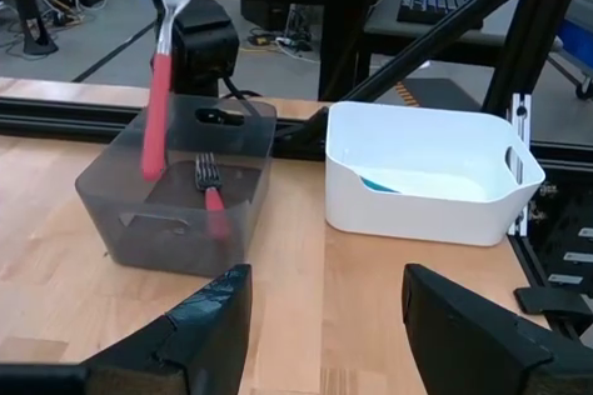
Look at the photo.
Operator: Could the gripper sweep through the whole left half of the photo and hit the red handle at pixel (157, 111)?
Robot: yes
Operator: Looking at this photo directly, which side of the picture is the red handle on, right or left?
Robot: left
